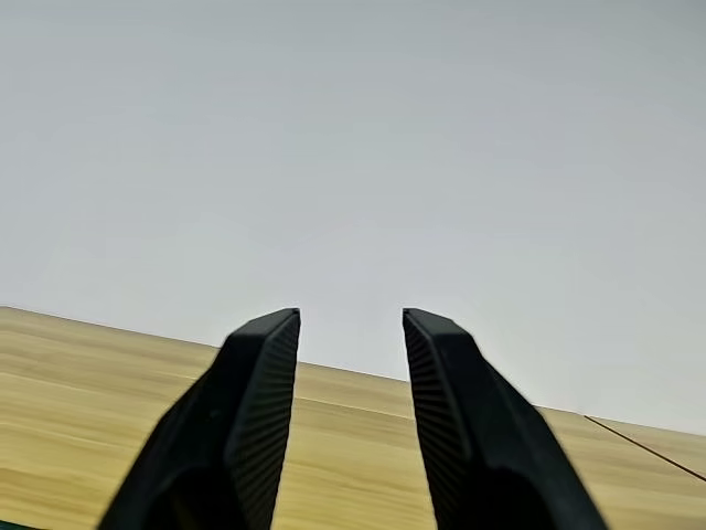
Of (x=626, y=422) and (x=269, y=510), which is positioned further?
(x=626, y=422)

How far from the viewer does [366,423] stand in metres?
0.470

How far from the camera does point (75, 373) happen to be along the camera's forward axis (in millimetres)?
470

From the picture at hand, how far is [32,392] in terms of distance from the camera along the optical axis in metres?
0.395

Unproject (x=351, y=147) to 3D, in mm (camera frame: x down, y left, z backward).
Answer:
(-249, 3, -608)

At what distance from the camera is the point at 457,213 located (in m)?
0.628

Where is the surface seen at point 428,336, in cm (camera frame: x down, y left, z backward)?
(1.1, -1.7, -7.4)

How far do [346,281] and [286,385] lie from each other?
578mm

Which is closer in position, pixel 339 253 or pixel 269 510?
pixel 269 510

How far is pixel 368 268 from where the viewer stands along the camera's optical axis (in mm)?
654

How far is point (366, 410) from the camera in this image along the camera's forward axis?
20.38 inches

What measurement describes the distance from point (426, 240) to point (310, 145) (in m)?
0.277

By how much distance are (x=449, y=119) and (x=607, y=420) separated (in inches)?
26.65

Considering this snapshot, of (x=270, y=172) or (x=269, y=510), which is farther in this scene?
(x=270, y=172)

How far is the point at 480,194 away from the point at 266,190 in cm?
39.9

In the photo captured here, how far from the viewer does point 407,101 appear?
1.933 feet

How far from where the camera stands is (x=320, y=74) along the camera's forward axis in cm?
58.2

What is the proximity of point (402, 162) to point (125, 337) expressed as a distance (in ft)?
2.076

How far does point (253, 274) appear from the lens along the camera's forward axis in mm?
664

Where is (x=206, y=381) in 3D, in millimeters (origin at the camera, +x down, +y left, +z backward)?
(19, 28, -64)

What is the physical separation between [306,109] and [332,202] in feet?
0.544
